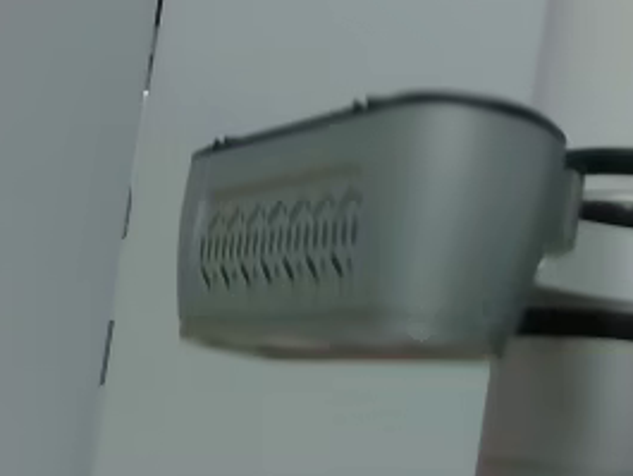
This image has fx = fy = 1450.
Of pixel (175, 364) and pixel (15, 171), the camera is closer to pixel (15, 171).
The range from the camera to pixel (495, 75) is 95.0cm.
Along the camera's viewing axis, pixel (445, 10) is 95.4cm out.
Pixel (146, 419) has a depth from the camera of 95.8cm.
In camera coordinates, pixel (416, 60) has a depth of 95.4cm.
From the look of it, pixel (509, 29) is 95.0cm from the camera.
